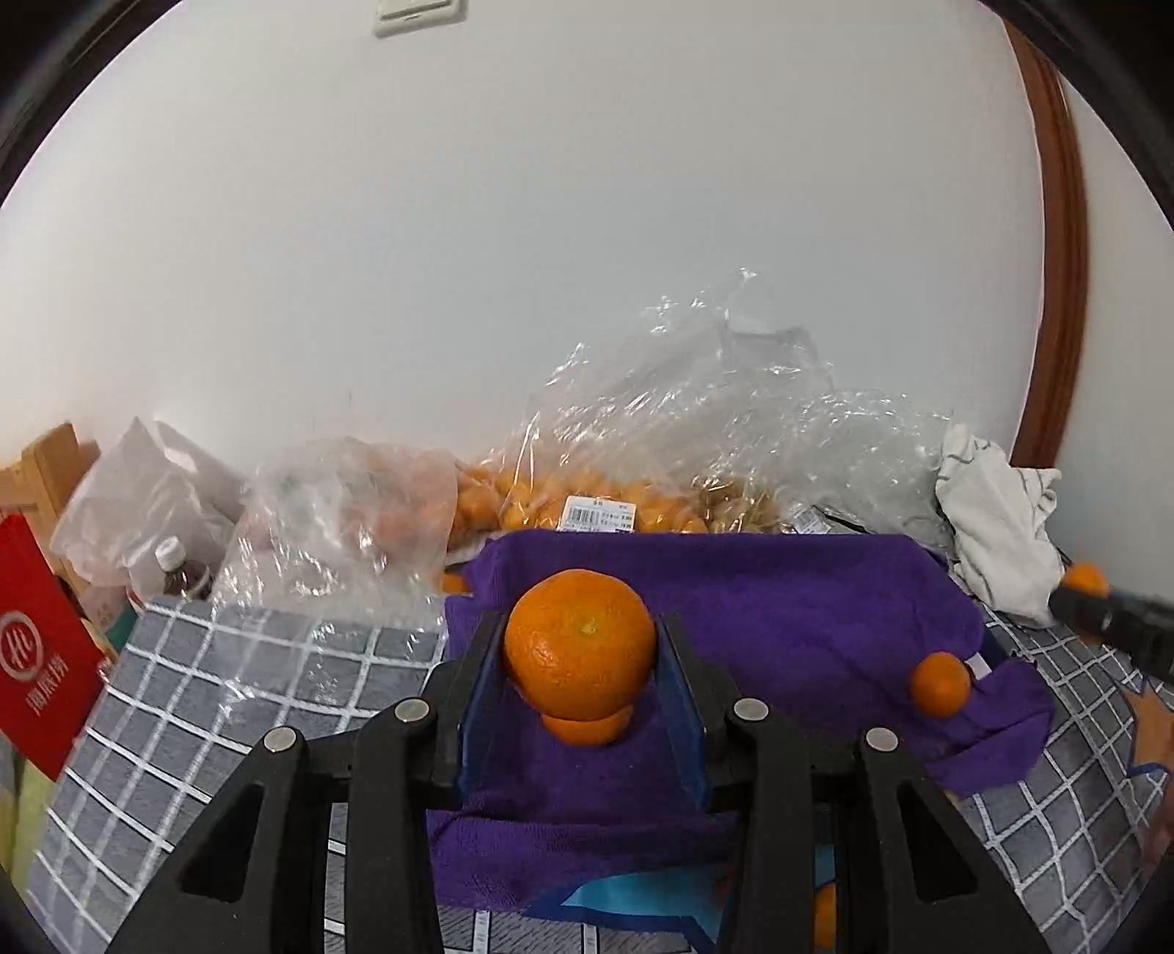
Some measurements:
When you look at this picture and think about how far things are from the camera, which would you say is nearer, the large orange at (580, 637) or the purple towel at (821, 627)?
The large orange.

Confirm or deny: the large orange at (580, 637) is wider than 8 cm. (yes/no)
No.

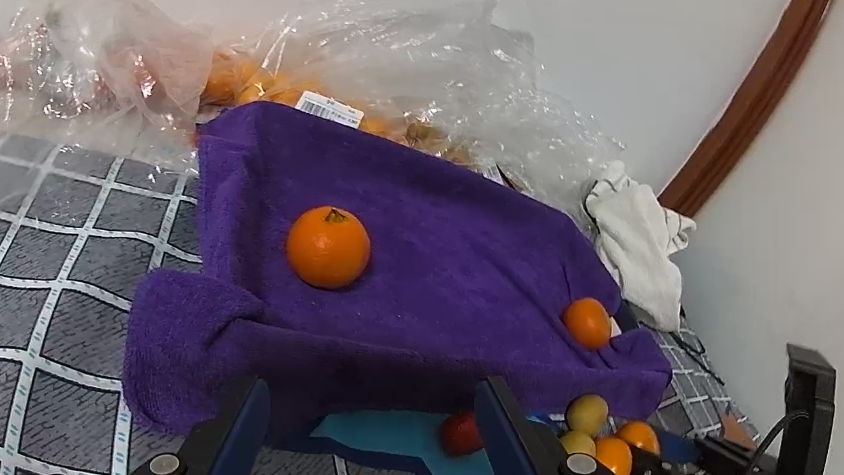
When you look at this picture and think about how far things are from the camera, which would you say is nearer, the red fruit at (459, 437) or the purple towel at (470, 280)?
The red fruit.

